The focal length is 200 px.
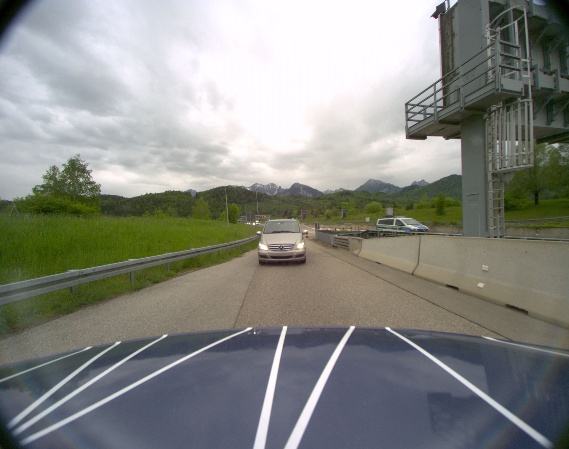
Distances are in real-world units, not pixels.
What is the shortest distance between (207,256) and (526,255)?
30.1 feet

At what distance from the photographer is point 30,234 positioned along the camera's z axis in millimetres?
7019

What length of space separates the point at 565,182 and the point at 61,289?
2052 inches

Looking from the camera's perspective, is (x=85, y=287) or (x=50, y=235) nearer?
(x=85, y=287)

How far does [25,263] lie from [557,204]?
2384 inches

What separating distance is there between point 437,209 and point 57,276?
5957cm

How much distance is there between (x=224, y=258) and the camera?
10248mm

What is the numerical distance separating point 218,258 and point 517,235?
74.1ft

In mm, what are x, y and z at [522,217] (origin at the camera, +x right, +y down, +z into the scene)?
(36792, -1471, 31000)

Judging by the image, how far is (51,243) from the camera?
620 cm

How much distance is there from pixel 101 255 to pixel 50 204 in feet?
44.0

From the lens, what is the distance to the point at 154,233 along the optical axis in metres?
11.9

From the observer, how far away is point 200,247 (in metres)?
11.2

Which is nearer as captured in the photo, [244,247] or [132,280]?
[132,280]

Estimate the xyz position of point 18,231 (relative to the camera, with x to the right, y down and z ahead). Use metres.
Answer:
(-10.27, 0.17, 7.69)

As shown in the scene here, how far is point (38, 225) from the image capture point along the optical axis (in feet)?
29.6

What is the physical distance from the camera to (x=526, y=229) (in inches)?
609

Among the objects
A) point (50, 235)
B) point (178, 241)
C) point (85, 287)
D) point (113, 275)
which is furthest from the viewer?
point (178, 241)

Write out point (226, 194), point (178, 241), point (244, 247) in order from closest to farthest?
1. point (178, 241)
2. point (244, 247)
3. point (226, 194)

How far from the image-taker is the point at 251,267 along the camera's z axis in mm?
8239

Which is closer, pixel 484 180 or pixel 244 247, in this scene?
pixel 484 180

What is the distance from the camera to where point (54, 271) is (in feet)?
18.7

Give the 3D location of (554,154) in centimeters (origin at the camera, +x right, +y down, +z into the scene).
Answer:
(4081, -1097, 3031)
